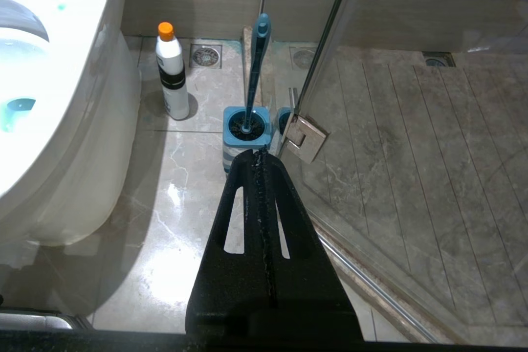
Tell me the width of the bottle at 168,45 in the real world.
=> About 5.4 centimetres.
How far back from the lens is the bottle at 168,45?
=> About 65.3 centimetres.
